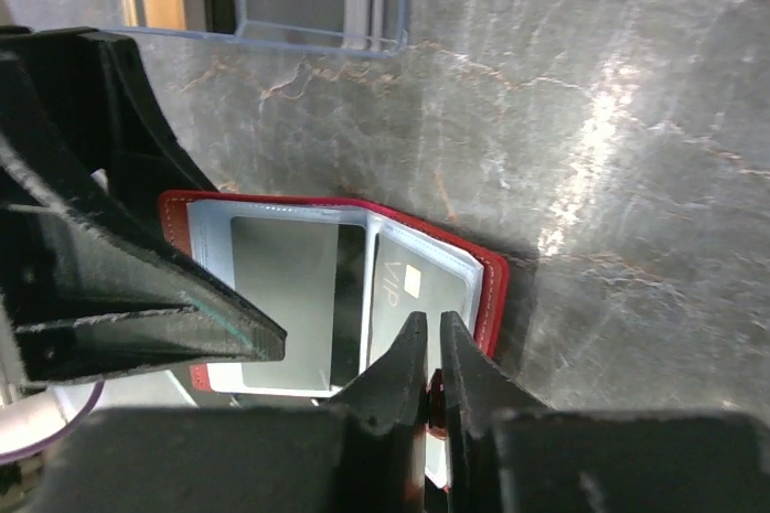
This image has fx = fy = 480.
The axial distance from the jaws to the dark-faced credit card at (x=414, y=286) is 3cm.
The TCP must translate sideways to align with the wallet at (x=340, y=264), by 4cm to the left.
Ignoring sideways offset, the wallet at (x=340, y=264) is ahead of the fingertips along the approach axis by 5cm.
